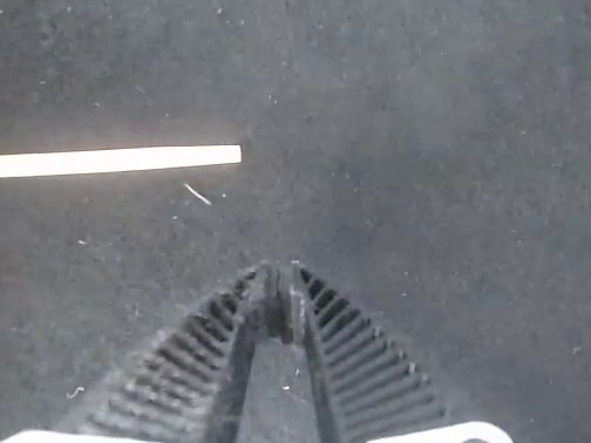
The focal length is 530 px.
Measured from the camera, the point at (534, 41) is 14.3 cm away.
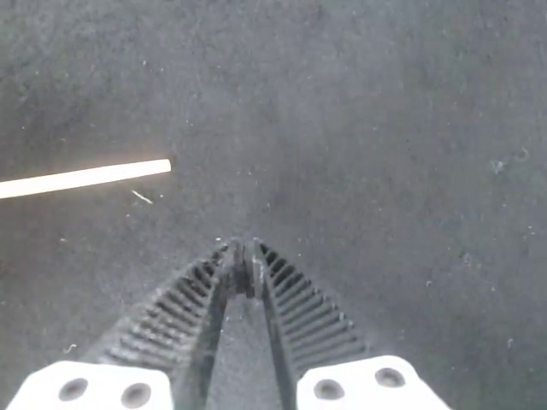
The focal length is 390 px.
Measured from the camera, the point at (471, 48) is 14.6 cm away.
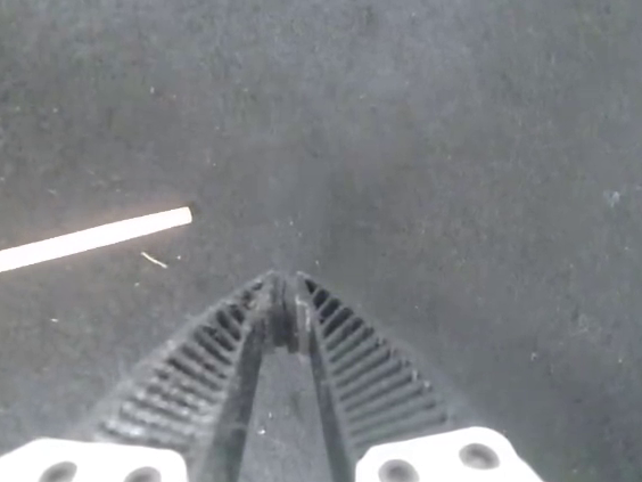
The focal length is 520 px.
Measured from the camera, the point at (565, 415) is 15.0 cm away.
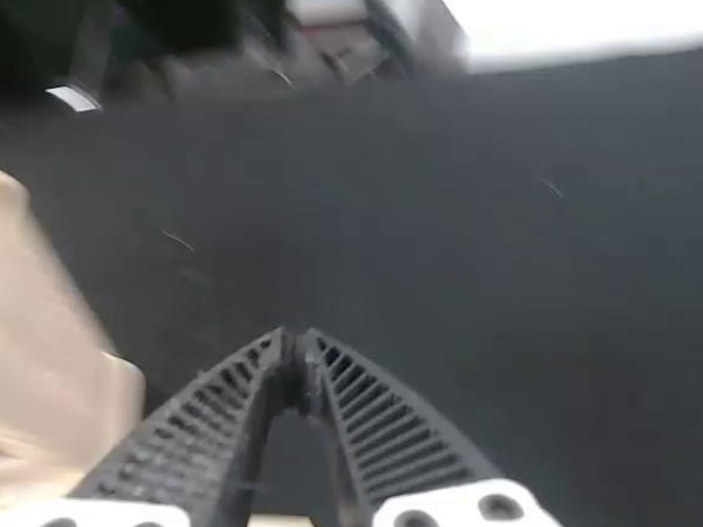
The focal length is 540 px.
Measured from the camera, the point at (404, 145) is 37.3 cm away.
